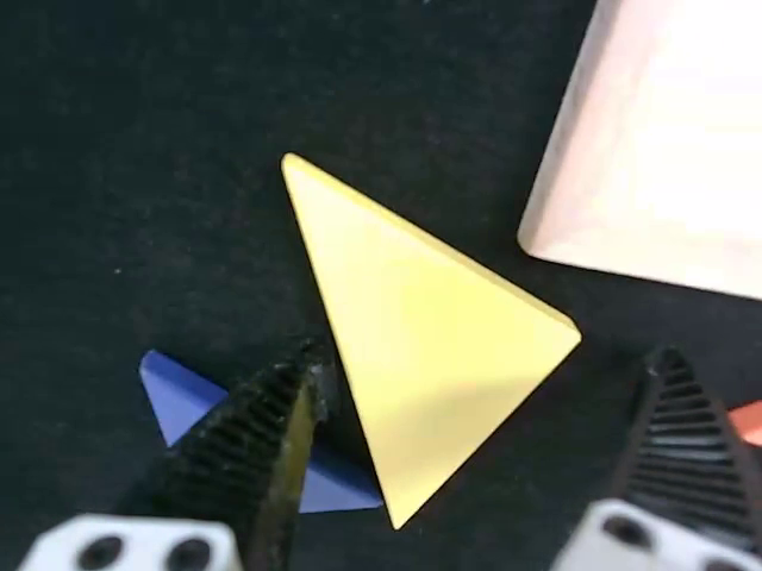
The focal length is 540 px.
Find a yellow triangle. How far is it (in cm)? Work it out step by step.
Location: (417, 358)
Edge pixels: (336, 343), (517, 286)
Apparent size = √((517 - 336)² + (343 - 286)²) = 190 px
Real size ≈ 3.8 cm
Depth = focal length · real size / apparent size = 540 · 3.8 / 190 = 10.8 cm
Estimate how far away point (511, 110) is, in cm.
9.6
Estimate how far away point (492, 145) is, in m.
0.10
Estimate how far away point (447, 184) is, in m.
0.10
